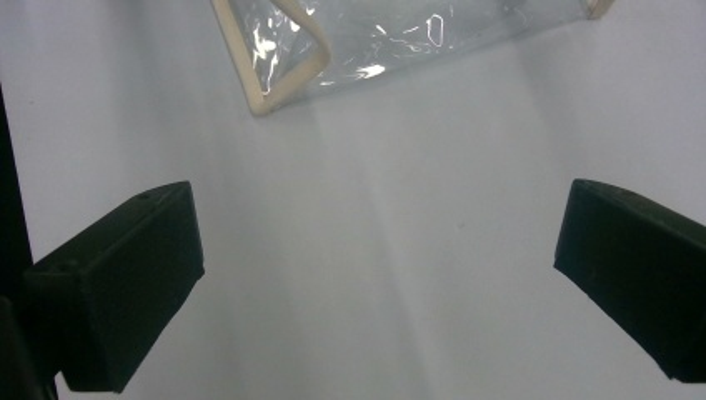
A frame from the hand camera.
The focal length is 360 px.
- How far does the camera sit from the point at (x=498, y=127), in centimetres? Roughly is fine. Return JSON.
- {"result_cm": 23}
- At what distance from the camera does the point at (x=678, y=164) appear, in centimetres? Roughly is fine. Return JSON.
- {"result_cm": 23}
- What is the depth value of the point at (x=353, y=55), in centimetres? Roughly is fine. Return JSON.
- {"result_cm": 24}
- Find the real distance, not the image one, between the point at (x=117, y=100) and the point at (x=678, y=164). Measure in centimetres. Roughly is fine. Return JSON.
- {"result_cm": 36}
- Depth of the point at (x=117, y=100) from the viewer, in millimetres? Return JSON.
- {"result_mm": 231}
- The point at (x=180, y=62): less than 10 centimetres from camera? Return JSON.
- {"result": false}
